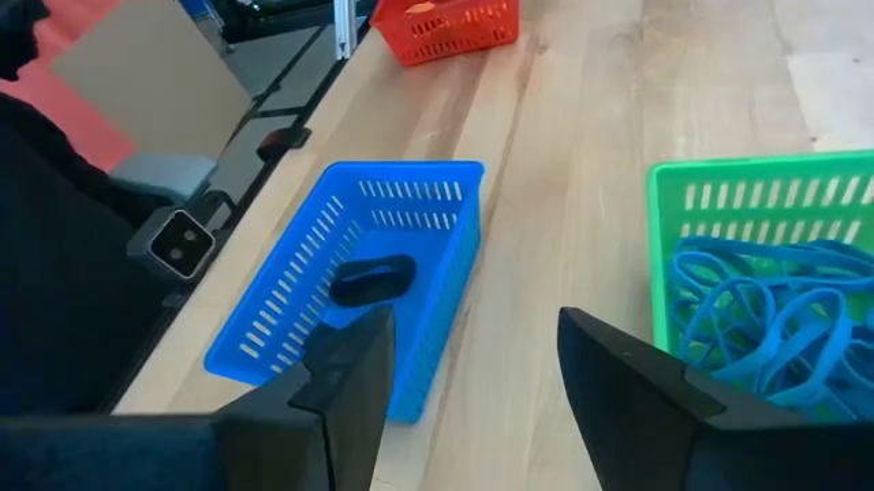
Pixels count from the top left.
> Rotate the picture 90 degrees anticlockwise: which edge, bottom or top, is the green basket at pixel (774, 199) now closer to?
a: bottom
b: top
b
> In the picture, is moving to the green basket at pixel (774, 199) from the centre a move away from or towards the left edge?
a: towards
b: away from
b
